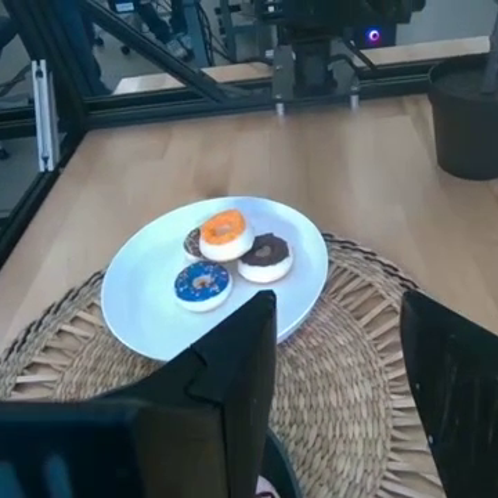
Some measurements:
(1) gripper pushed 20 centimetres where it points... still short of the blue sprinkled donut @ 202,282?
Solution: Yes.
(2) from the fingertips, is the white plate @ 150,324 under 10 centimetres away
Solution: No.
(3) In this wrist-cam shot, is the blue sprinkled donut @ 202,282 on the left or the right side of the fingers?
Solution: Left.
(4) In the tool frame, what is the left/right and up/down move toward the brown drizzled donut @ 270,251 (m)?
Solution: Left 0.031 metres, down 0.085 metres.
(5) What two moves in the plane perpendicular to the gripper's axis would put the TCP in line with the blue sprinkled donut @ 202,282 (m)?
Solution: Left 0.088 metres, down 0.103 metres.
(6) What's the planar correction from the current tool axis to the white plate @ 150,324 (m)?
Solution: Left 0.130 metres, down 0.134 metres.
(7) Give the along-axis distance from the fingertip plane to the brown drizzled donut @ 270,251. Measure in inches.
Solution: 10.9 inches.
